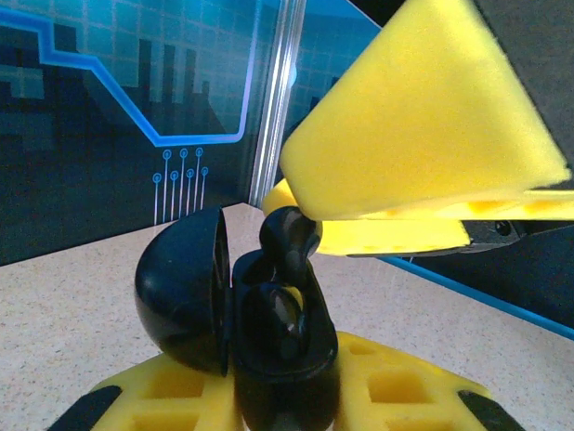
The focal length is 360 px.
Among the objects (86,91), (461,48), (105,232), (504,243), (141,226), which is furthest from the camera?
(141,226)

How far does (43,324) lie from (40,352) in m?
0.043

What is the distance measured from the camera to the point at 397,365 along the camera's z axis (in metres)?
0.069

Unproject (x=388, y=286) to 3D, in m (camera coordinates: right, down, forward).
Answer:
(0.163, 0.114, 0.580)

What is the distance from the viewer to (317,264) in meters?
0.608

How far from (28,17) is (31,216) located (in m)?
0.235

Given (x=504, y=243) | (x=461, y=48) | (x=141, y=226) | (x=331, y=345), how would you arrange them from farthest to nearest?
1. (x=141, y=226)
2. (x=504, y=243)
3. (x=331, y=345)
4. (x=461, y=48)

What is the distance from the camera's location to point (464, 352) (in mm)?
455

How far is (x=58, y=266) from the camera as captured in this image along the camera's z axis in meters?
0.467

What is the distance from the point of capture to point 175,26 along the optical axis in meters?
0.546

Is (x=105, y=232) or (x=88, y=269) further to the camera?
(x=105, y=232)

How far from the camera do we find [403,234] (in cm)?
10.8

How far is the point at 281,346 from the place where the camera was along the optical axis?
2.43 inches

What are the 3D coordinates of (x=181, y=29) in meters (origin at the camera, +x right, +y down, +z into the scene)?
(-0.163, -0.289, 0.556)

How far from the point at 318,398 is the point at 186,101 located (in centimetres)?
61.7

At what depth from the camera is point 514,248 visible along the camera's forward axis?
60.1cm

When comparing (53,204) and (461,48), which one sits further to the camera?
(53,204)

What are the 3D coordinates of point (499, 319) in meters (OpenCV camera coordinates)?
(0.320, 0.158, 0.543)

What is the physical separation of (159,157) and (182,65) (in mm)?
153

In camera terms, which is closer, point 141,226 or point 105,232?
point 105,232

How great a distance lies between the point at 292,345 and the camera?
0.062 meters

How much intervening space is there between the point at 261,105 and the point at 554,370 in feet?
2.184

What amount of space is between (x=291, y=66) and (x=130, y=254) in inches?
19.31
